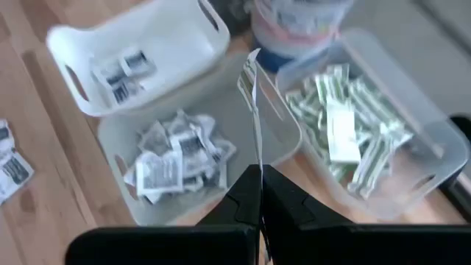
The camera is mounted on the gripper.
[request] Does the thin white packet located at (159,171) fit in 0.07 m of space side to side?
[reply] yep
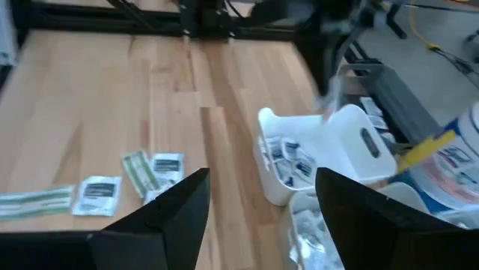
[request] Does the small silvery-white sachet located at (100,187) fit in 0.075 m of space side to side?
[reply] yep
